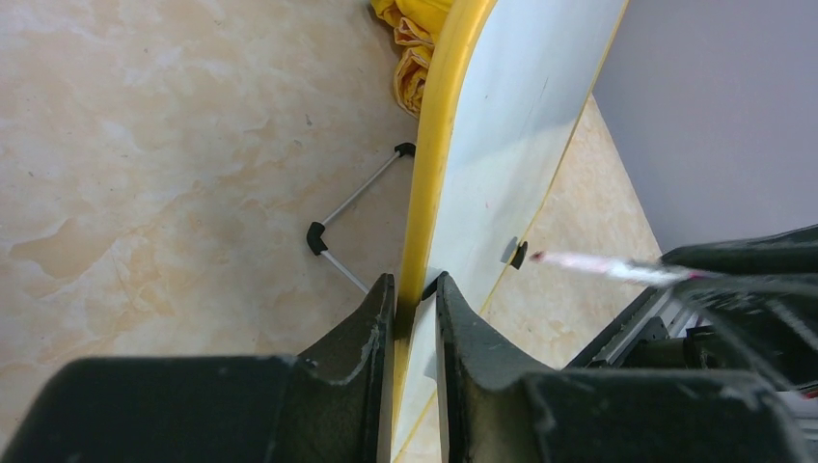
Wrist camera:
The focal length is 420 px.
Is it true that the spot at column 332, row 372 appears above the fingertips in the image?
no
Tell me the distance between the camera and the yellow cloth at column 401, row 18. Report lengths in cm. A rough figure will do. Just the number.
40
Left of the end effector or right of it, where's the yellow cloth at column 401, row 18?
left
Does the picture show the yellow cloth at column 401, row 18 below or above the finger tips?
above
